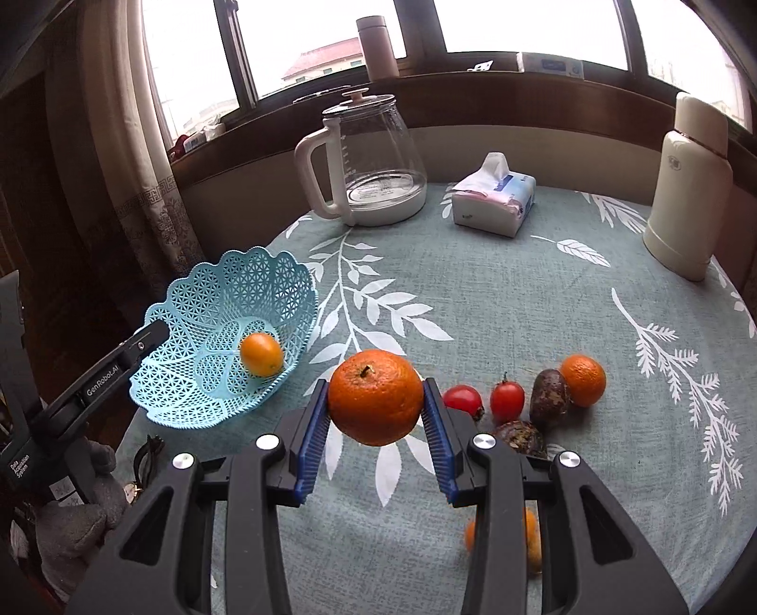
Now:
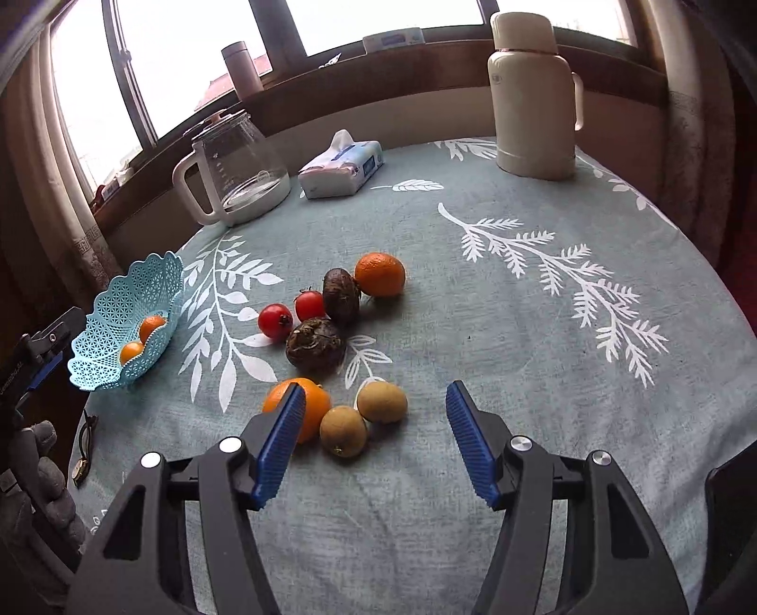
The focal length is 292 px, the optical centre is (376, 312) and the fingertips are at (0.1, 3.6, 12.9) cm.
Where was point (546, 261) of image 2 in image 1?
[693, 388]
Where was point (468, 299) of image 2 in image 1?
[641, 420]
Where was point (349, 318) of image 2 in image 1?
[552, 426]
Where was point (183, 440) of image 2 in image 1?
[323, 531]
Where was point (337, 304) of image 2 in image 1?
[554, 416]
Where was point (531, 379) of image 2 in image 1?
[669, 506]
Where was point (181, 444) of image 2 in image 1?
[318, 535]
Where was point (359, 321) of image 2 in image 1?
[555, 428]
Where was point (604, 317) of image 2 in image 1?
[717, 454]
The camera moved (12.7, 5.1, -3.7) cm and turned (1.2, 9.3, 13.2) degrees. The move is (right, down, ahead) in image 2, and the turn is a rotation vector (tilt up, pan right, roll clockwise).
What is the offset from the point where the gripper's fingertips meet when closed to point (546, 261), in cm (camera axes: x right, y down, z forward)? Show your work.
Match in image 1: (693, 388)
Lens distortion: too large to triangulate
Estimated depth ~ 21.6 cm
Right of the camera ~ 14.6 cm
Down from the camera ~ -4.4 cm
From the fingertips = (right, down, depth) - fingertips = (14.6, -4.4, 21.6) - (0.1, 3.6, 12.9) = (14.5, -8.0, 8.7) cm
Between the fingers? no
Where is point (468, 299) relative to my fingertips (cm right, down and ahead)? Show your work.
Match in image 1: (641, 420)
Lens distortion: too large to triangulate
Estimated depth ~ 21.1 cm
Right of the camera ~ 6.9 cm
Down from the camera ~ -1.0 cm
From the fingertips = (right, down, depth) - fingertips = (6.9, -1.0, 21.1) - (0.1, 3.6, 12.9) = (6.8, -4.6, 8.2) cm
Between the fingers? no
